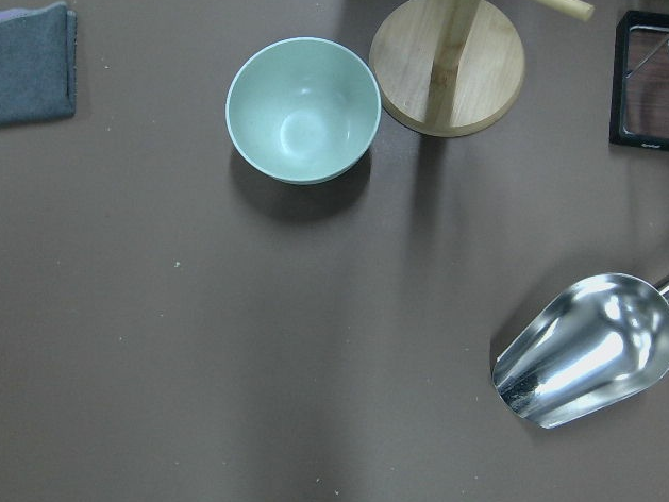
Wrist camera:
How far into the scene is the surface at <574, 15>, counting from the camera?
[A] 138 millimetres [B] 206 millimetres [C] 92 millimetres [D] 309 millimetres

[D] 309 millimetres

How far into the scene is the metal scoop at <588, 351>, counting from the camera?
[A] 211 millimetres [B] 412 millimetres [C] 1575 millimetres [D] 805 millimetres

[B] 412 millimetres

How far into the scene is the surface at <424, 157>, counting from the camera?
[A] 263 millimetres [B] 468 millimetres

[B] 468 millimetres

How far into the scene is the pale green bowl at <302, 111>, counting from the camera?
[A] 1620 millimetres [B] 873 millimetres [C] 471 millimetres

[C] 471 millimetres

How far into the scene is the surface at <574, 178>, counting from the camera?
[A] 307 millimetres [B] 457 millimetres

[B] 457 millimetres

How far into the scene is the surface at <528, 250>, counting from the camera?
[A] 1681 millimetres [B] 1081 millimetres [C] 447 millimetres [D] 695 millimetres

[C] 447 millimetres

